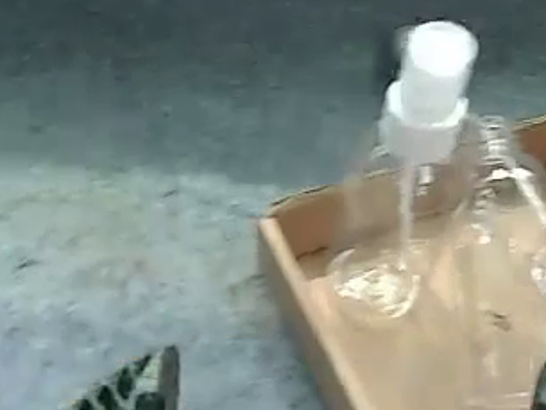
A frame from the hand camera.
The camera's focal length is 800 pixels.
(1) The spot at pixel (459,179) or the spot at pixel (183,111), which one's closer? Answer in JSON.
Solution: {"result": "spot at pixel (459,179)"}
(2) Report the depth value at the spot at pixel (482,292). Answer in meters. Answer in JSON.
Solution: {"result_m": 0.342}
(3) closer one? the spot at pixel (174,167) / the spot at pixel (396,401)
Answer in JSON.
Solution: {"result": "spot at pixel (396,401)"}
(4) i need the depth for the spot at pixel (391,52)
Answer in meters. Answer in JSON.
Solution: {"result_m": 0.419}
(5) If I'm looking through this camera, how far away is the spot at pixel (264,312) in meters? Answer in JSON.
Solution: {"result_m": 0.332}
(6) Work out how far the spot at pixel (174,167) is from the spot at pixel (264,312). Answer in meters. Answer in JSON.
Solution: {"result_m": 0.084}
